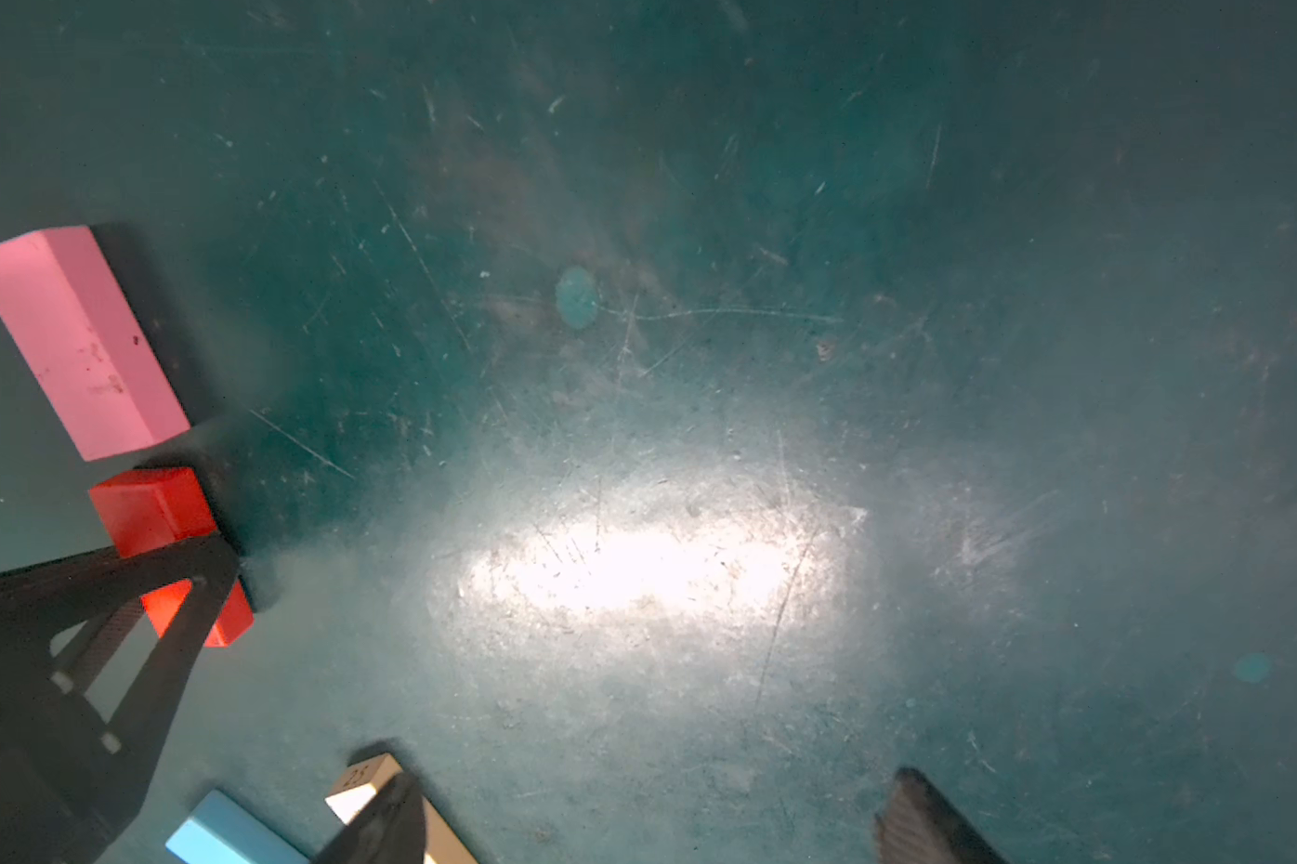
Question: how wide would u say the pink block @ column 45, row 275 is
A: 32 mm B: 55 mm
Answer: A

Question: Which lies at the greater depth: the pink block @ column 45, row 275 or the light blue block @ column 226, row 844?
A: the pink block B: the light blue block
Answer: B

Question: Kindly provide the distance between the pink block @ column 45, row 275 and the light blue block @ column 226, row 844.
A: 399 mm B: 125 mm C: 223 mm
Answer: C

